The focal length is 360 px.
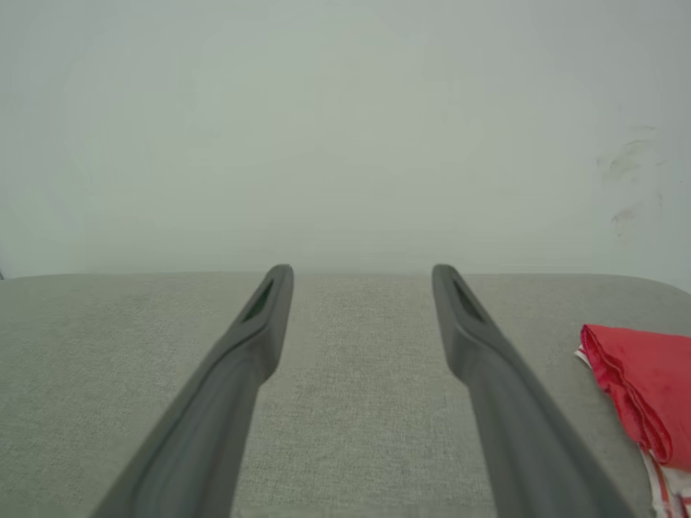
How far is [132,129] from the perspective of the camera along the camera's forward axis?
67.3 cm

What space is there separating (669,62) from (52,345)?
0.87 metres

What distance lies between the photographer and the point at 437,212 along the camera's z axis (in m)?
0.63

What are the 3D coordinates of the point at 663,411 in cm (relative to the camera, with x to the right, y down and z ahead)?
(19.4, 9.3, 20.1)

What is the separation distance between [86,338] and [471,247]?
1.929ft

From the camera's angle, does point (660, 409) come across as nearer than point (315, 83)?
Yes

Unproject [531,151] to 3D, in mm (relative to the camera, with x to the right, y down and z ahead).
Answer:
(304, -177, 560)

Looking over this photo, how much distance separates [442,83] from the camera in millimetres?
543

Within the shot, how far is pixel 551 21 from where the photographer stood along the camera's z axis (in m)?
0.48

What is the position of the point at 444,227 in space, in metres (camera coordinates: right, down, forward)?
(0.182, -0.059, 0.642)

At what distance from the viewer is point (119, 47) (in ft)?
2.00

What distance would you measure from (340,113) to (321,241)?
0.24m

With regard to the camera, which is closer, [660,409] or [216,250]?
[660,409]

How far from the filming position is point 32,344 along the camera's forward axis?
383 mm

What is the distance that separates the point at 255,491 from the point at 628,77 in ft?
2.25

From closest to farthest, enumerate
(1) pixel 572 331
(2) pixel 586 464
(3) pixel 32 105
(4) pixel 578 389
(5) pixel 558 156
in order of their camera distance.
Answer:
(2) pixel 586 464
(4) pixel 578 389
(1) pixel 572 331
(5) pixel 558 156
(3) pixel 32 105

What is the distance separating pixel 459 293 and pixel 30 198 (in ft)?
3.35

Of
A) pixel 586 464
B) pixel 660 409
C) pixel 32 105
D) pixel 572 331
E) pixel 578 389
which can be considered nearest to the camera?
pixel 586 464

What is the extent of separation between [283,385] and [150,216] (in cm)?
61.1

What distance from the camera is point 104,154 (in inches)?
27.79

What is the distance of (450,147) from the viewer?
581 mm

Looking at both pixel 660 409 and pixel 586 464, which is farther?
pixel 660 409

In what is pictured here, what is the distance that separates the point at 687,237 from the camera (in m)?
0.57
